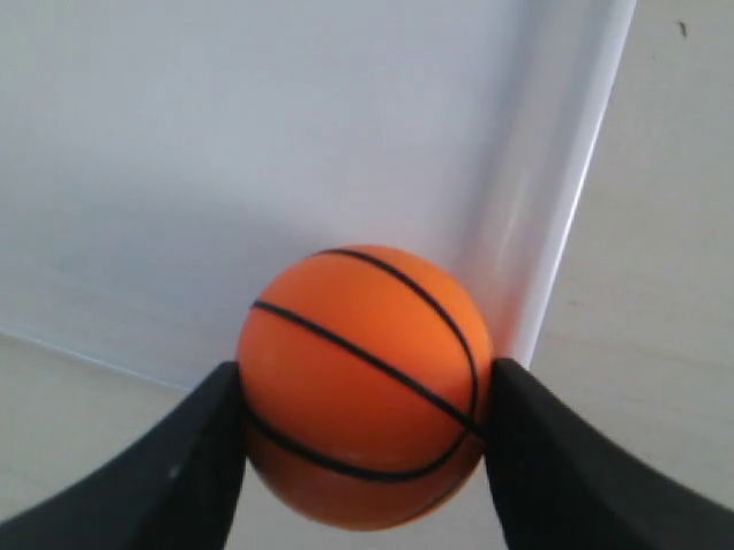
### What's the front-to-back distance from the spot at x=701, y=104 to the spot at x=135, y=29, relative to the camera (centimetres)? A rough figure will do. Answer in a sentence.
Measured from the camera, the spot at x=135, y=29 sits behind the spot at x=701, y=104 by 3 centimeters.

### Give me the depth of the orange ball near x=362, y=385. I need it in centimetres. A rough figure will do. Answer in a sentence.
From where the picture was taken, the orange ball near x=362, y=385 is about 10 centimeters away.

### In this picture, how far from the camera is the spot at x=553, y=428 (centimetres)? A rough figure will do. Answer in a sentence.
The spot at x=553, y=428 lies at roughly 9 centimeters from the camera.

